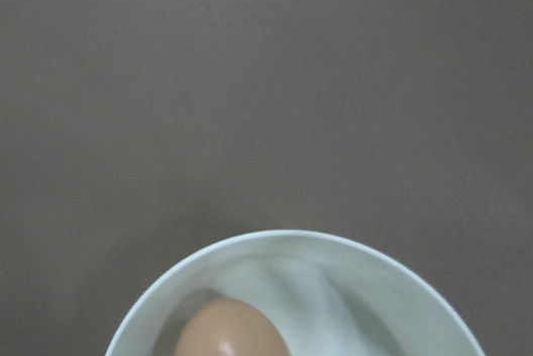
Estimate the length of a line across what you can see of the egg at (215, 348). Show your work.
True size ≈ 3.7 cm
Opposite edges: (176, 348), (287, 348)
Size in pixels = 287 − 176 = 111 px
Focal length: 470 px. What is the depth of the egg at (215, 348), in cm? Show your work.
Depth = focal length × true size / size in pixels = 470 × 3.7 / 111 = 15.7 cm
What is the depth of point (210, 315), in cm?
16.0
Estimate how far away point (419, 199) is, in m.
0.18
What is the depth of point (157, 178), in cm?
19.4
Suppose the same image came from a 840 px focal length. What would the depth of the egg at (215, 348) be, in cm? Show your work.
Depth = focal length × true size / size in pixels = 840 × 3.7 / 111 = 28.0 cm
